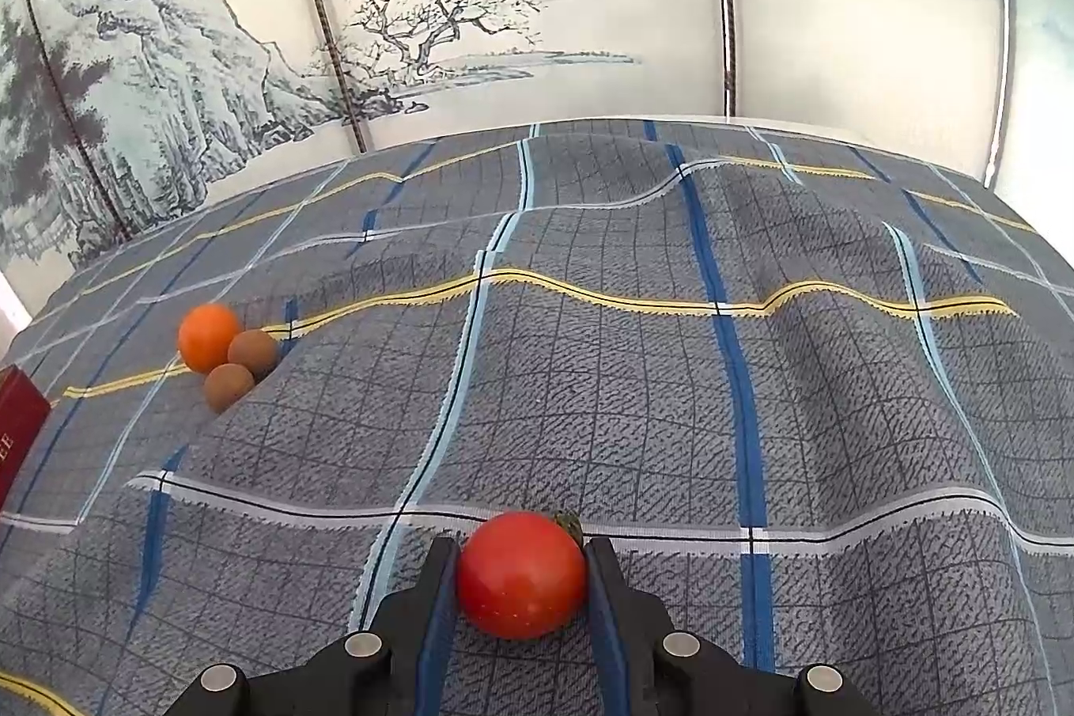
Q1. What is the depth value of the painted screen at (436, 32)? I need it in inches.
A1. 17.6 in

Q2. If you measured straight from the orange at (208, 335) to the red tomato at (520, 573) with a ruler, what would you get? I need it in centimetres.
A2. 20.0 cm

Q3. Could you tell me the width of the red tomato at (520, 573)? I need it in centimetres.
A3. 3.0 cm

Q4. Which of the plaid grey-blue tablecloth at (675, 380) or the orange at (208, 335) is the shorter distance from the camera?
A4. the plaid grey-blue tablecloth

